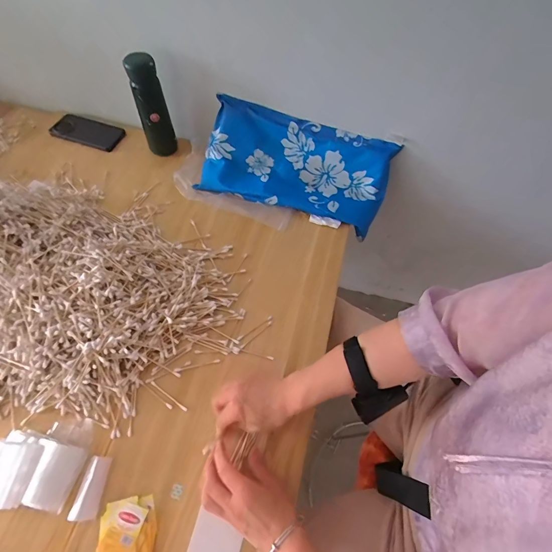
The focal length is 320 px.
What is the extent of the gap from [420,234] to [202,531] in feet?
2.054

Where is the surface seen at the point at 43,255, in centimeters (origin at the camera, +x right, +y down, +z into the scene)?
(-36.5, -3.2, 49.6)

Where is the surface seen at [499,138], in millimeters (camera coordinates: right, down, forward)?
(268, -165, 381)

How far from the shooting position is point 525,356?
0.801 feet

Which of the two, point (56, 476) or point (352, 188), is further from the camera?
point (352, 188)

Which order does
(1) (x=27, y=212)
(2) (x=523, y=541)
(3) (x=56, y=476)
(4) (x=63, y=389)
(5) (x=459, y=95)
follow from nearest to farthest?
(2) (x=523, y=541)
(5) (x=459, y=95)
(3) (x=56, y=476)
(4) (x=63, y=389)
(1) (x=27, y=212)

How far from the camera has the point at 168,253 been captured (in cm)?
55.2

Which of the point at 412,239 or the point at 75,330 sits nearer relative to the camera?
the point at 75,330

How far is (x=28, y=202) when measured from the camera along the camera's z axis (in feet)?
1.748

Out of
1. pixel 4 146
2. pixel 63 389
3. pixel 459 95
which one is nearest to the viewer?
pixel 459 95

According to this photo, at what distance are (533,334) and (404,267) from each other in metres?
0.574

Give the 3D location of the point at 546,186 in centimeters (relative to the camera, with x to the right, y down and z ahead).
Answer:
(38.8, -12.8, 45.4)

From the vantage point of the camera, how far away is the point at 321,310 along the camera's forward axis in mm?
540

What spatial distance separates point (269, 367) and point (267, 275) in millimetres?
158

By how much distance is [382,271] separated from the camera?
84.9 centimetres

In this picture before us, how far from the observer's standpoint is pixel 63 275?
47.4 cm

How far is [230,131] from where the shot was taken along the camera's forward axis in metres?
0.611

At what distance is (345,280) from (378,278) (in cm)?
10.3

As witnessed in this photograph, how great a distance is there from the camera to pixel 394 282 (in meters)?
0.866

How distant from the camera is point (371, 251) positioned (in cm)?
79.0

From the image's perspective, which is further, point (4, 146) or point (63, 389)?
point (4, 146)

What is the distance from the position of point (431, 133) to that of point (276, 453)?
473 millimetres

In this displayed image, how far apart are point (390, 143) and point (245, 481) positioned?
54.8 cm
